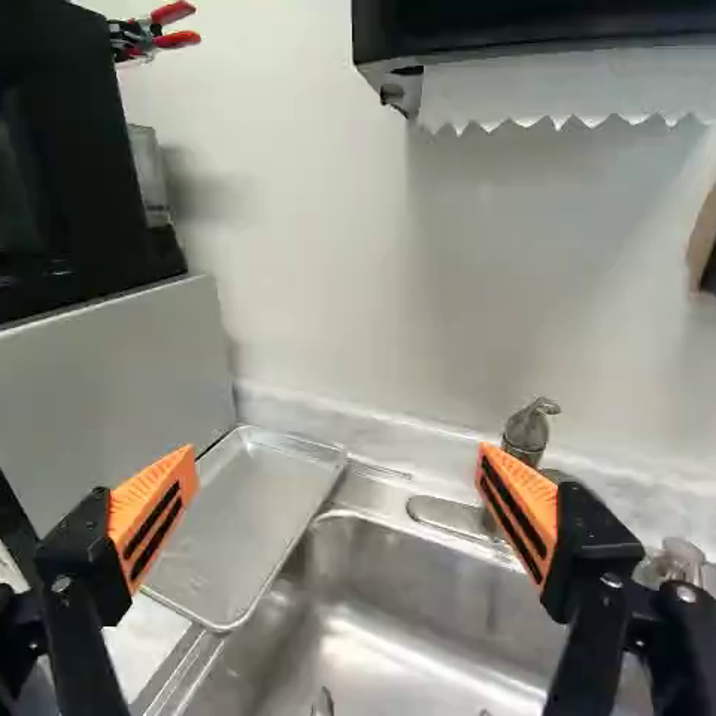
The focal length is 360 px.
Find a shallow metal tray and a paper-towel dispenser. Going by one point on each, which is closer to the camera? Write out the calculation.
Shallow metal tray: at (267, 481), depth ≈ 59.7 cm
Paper-towel dispenser: at (400, 36), depth ≈ 23.2 cm
Depths: 23.2 < 59.7
Closer to the camera: paper-towel dispenser
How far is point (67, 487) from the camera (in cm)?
40.2
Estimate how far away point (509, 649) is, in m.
0.490
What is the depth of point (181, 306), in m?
0.507
